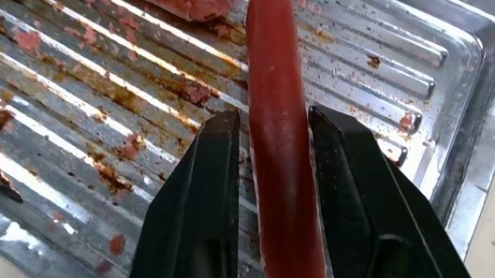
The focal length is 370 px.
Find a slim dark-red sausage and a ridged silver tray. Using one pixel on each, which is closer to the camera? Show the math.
Slim dark-red sausage: at (279, 145), depth ≈ 9.7 cm
Ridged silver tray: at (488, 42), depth ≈ 13.0 cm
Depths: 9.7 < 13.0
Closer: slim dark-red sausage
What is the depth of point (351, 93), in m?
0.124
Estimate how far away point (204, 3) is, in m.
0.120
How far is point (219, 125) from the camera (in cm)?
9.2
